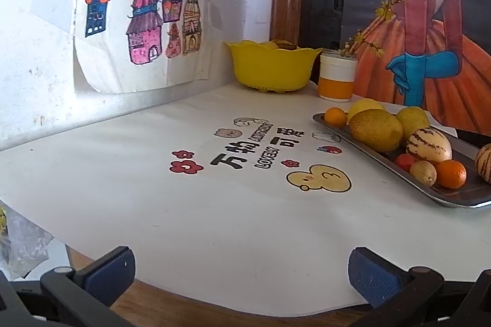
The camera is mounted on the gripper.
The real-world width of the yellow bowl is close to 9.9 centimeters.
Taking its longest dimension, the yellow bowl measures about 16.5 centimeters.
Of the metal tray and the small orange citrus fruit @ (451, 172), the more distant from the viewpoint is the small orange citrus fruit.
